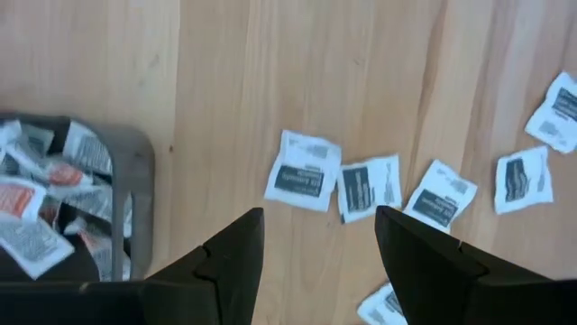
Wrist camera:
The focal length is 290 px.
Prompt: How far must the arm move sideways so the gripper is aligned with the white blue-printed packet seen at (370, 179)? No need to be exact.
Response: 0.05 m right

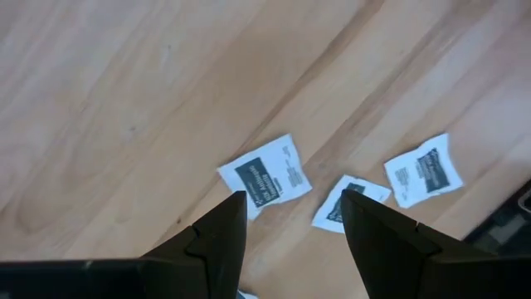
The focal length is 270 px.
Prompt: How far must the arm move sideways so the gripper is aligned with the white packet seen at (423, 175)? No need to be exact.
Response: 0.12 m right

